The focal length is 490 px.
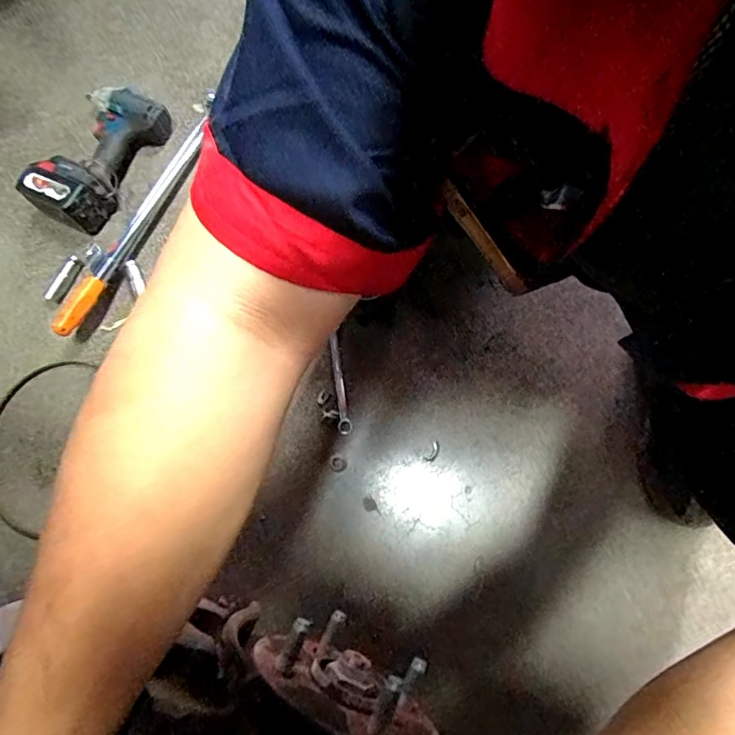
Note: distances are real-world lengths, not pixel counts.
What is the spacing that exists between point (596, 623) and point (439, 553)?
211mm

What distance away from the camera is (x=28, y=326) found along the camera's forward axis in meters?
0.776

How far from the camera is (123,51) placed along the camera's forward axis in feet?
2.870

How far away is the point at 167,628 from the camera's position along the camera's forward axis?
23.4cm

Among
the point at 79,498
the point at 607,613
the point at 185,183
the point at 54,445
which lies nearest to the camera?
the point at 79,498

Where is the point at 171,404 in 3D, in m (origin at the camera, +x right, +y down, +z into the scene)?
(-0.084, 0.016, 0.212)

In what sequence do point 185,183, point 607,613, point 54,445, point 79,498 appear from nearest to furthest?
point 79,498 → point 607,613 → point 54,445 → point 185,183

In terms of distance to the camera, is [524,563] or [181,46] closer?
[524,563]

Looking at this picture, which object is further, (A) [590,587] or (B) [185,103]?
(B) [185,103]

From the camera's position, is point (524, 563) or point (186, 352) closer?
point (186, 352)

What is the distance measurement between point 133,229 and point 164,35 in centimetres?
41.3

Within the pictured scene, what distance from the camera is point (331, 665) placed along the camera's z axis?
1.129 ft

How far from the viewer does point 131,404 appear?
0.695ft

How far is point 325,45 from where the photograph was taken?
0.174m

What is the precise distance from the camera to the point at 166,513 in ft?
0.703

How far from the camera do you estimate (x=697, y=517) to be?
2.088 ft

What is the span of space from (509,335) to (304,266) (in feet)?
1.892

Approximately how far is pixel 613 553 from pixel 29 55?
4.024ft

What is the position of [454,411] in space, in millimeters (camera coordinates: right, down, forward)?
(126, 65, 717)

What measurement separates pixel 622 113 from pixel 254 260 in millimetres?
150

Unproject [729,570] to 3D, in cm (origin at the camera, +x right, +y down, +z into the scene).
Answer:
(47.0, 26.4, 64.4)

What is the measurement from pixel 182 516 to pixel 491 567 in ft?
1.806

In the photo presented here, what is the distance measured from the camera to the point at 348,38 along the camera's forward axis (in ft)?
0.568
